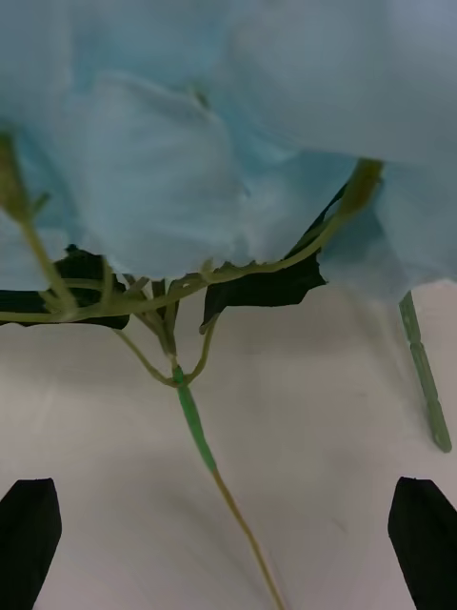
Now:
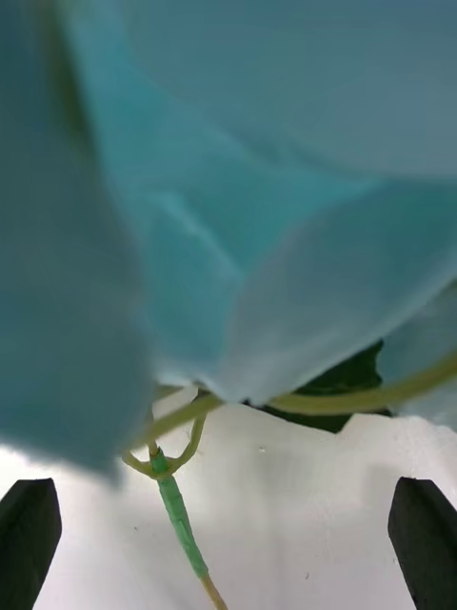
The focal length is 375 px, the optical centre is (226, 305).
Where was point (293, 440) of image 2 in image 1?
[272, 374]
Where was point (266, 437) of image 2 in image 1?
[251, 373]
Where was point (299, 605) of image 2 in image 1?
[286, 508]
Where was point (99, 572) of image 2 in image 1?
[121, 501]
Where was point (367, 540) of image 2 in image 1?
[334, 449]
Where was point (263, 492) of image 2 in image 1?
[251, 418]
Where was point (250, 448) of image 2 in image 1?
[239, 383]
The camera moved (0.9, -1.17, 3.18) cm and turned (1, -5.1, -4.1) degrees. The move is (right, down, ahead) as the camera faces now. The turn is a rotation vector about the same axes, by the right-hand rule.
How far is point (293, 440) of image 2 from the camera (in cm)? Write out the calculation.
Match in image 1: (272, 374)
Lens distortion: small
Without the rotation = (272, 374) rotated by (-1, 5.1, 4.1) degrees = (301, 386)
Shift in y = 386 - 440 = -54 px
Pixels from centre = 386 - 305 = 81 px
Depth = (focal length * move down - pixels from centre * move ahead) / shift = (375 * (-1.17) - 81 * 3.18) / (-54) = (-438.75 - 257.58) / (-54) = -696.33 / (-54) = 12.9 cm
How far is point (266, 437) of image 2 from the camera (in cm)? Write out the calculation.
Match in image 1: (251, 373)
Lens distortion: small
Without the rotation = (251, 373) rotated by (-1, 5.1, 4.1) degrees = (280, 383)
Shift in y = 383 - 437 = -54 px
Pixels from centre = 383 - 305 = 78 px
Depth = (focal length * move down - pixels from centre * move ahead) / shift = (375 * (-1.17) - 78 * 3.18) / (-54) = (-438.75 - 248.04) / (-54) = -686.79 / (-54) = 12.7 cm
